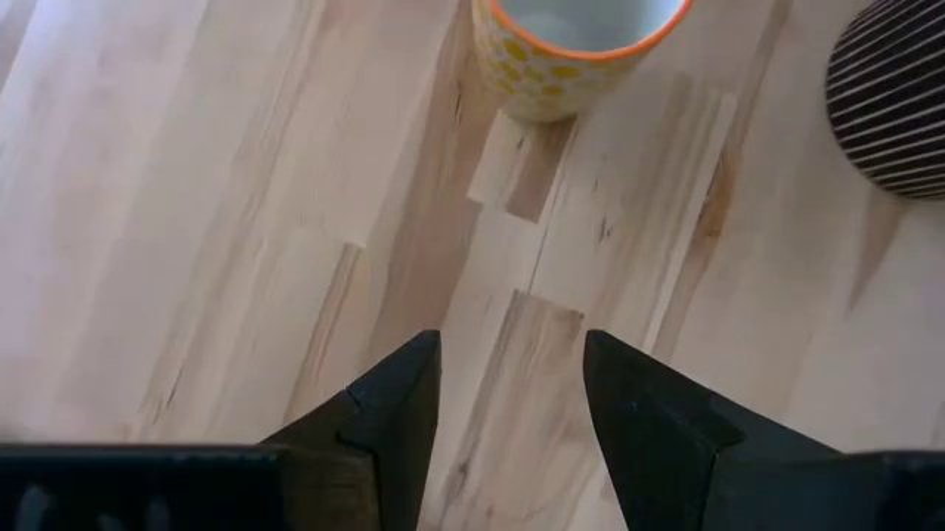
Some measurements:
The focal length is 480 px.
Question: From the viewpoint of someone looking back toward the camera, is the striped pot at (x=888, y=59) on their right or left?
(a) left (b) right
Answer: a

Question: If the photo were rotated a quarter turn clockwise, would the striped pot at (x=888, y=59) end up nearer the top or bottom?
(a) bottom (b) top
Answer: a

